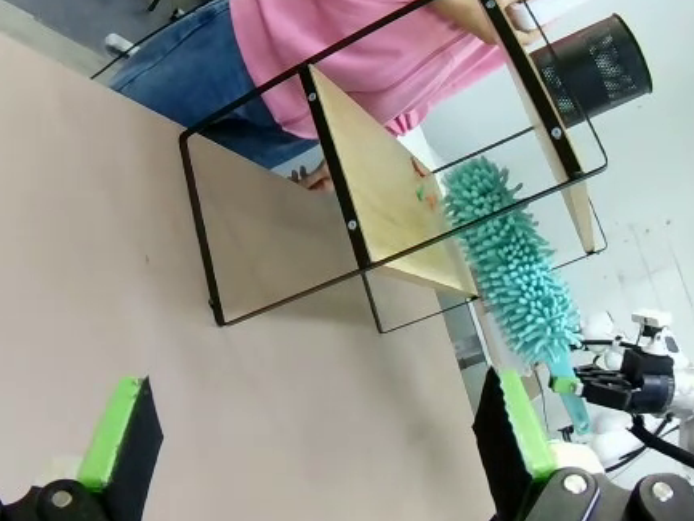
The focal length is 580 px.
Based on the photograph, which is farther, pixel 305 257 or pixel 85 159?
pixel 305 257

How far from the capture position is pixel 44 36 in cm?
134.9

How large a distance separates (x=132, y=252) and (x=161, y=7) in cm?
185.4

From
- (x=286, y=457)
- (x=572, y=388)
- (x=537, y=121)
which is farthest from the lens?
(x=572, y=388)

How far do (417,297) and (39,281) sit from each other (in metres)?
0.89

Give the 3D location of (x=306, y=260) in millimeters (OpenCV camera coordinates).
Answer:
(-52, 0, 753)

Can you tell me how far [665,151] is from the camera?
369.4 centimetres

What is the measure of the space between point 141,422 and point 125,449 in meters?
0.01

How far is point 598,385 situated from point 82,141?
25.80 inches

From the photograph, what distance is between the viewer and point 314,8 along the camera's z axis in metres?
0.73

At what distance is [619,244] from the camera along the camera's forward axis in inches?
148.51

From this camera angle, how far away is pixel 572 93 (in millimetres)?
462

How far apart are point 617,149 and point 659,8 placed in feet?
4.12

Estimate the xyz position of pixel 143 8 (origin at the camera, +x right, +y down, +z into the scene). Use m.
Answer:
(-0.716, -0.896, 1.837)

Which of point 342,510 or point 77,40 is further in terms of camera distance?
point 77,40

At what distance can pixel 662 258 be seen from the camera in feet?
11.87

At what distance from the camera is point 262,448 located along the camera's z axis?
494mm

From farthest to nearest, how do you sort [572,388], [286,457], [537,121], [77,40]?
[77,40] > [572,388] > [286,457] > [537,121]

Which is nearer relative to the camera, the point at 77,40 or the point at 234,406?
the point at 234,406

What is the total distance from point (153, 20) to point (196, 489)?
1889mm

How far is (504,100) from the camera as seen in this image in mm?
3210

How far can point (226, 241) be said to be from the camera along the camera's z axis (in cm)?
59.1

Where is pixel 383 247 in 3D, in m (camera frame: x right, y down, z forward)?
(0.032, -0.011, 0.494)
